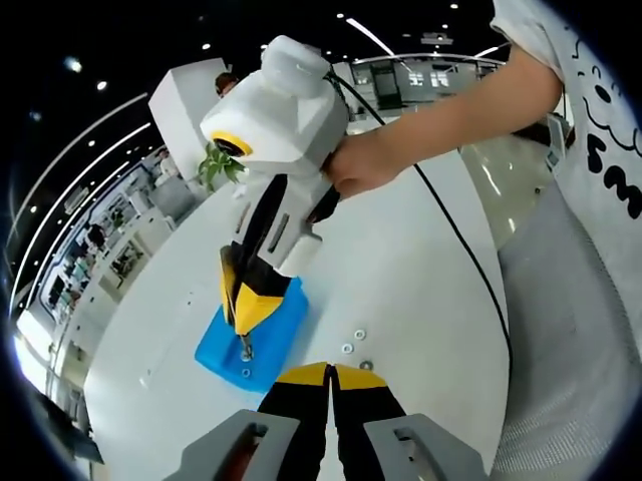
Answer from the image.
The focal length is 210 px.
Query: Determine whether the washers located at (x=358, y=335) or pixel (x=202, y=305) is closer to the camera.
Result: The washers located at (x=358, y=335)
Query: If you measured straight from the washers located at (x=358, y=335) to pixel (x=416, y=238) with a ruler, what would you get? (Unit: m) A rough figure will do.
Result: 0.21 m
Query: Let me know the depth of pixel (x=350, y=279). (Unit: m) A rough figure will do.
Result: 0.36 m
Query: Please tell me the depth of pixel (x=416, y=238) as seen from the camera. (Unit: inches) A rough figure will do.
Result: 15 in
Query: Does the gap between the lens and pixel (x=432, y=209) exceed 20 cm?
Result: Yes
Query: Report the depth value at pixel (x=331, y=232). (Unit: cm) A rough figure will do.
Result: 45 cm
